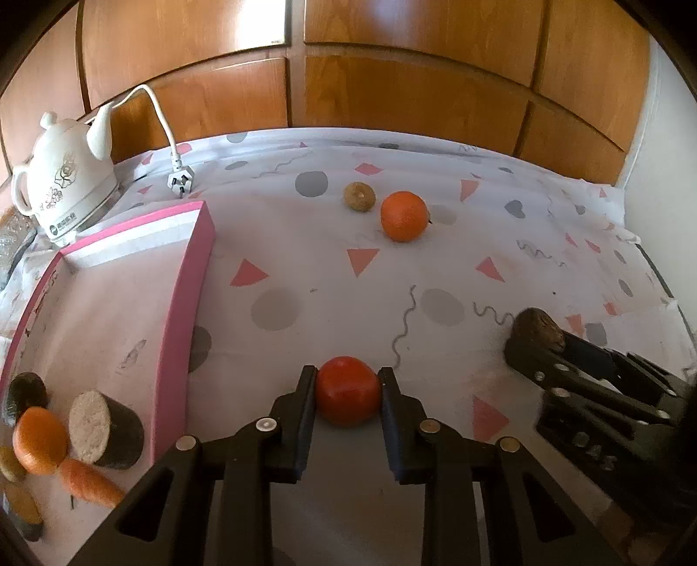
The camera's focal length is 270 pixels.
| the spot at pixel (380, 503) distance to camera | 88 millimeters |
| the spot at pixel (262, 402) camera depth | 115 millimeters |
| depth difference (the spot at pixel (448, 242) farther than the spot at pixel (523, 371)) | 88 millimeters |
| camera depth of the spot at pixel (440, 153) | 344 millimeters |
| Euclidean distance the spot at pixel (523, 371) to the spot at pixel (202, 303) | 192 millimeters |
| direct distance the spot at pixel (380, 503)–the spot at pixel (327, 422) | 44 millimeters |
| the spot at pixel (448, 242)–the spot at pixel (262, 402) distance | 183 millimeters |
